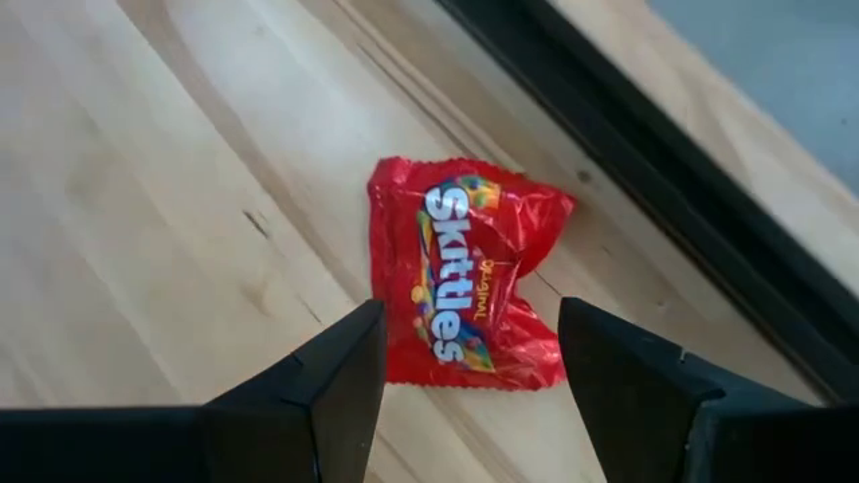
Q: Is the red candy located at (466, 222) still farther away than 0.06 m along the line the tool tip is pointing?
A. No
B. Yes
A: A. No
